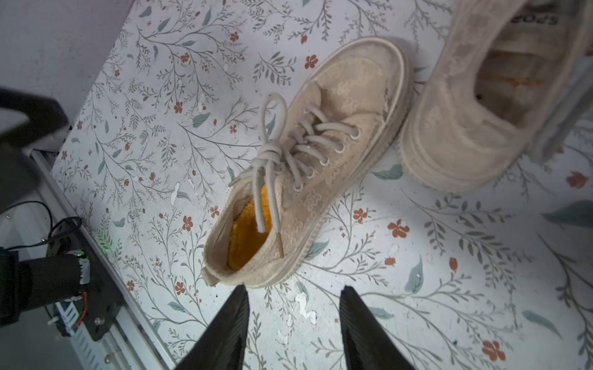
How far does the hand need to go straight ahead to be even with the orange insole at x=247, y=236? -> Approximately 7.9 cm.
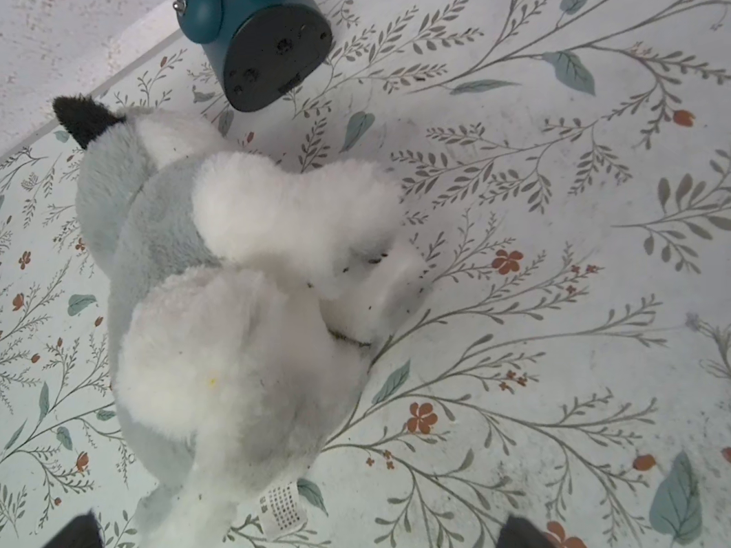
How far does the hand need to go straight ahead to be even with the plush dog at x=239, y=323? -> Approximately 7.5 cm.
